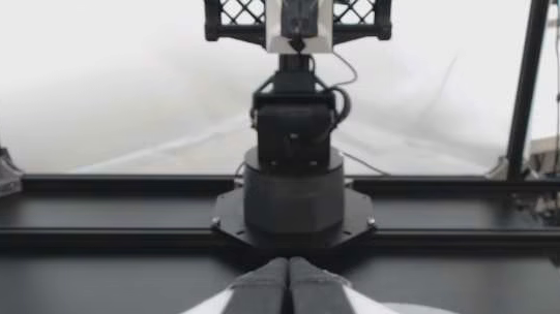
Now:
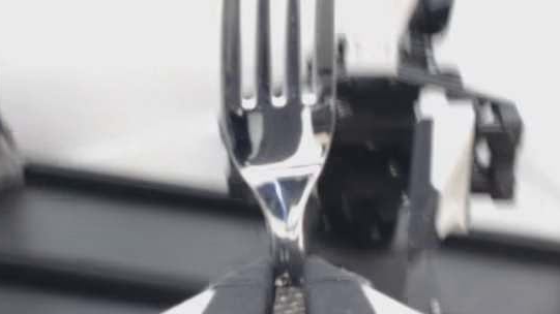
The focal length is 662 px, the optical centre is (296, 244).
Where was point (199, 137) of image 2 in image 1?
[165, 150]
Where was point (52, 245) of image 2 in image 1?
[52, 224]
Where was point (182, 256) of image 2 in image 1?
[161, 221]
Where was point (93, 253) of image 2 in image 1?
[87, 226]
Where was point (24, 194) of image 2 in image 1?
[23, 196]
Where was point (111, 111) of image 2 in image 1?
[88, 132]
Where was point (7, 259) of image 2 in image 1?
[17, 232]
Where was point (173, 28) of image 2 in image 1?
[133, 57]
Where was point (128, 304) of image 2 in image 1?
[120, 252]
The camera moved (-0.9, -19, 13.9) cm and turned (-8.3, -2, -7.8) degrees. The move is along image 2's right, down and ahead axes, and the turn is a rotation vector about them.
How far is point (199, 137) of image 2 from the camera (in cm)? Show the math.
Same point in image 1: (165, 150)
Lens distortion: small
Corrected for the turn = (165, 150) rotated by (8.3, 2, 7.8) degrees = (206, 34)
Shift in y = 34 - 137 = -103 px
Pixels from centre = 34 - 244 = -210 px
Depth = (focal length · move down - pixels from centre · move ahead) / shift = (662 · (-19) - (-210) · 13.9) / (-103) = (-12578 - (-2919)) / (-103) = -9659 / (-103) = 93.8 cm
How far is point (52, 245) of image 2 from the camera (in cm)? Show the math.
Same point in image 1: (52, 224)
Lens distortion: small
Corrected for the turn = (52, 224) rotated by (8.3, 2, 7.8) degrees = (85, 96)
Shift in y = 96 - 245 = -149 px
Pixels from centre = 96 - 244 = -148 px
Depth = (focal length · move down - pixels from centre · move ahead) / shift = (662 · (-19) - (-148) · 13.9) / (-149) = (-12578 - (-2057.2)) / (-149) = -10520.8 / (-149) = 70.6 cm
